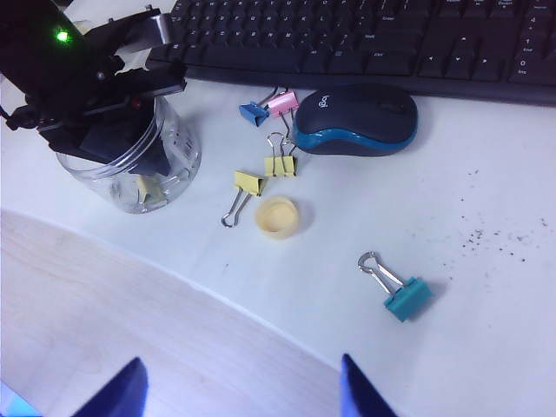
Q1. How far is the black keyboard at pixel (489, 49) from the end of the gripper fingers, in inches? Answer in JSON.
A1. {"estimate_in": 12}

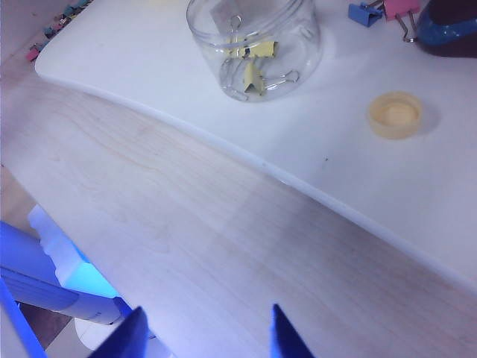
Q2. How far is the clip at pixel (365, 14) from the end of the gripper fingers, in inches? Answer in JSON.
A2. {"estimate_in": 11}

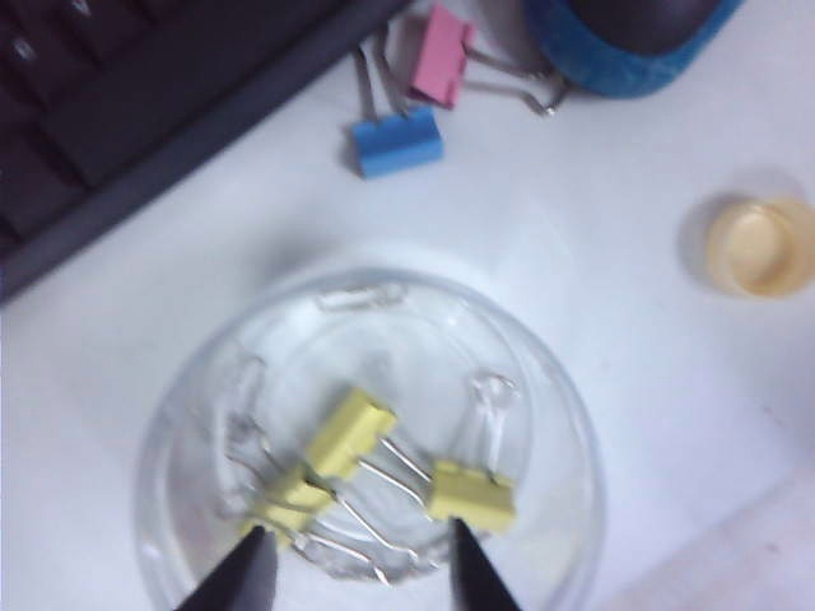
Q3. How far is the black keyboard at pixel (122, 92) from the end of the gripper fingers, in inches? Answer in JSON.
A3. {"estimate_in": 5}

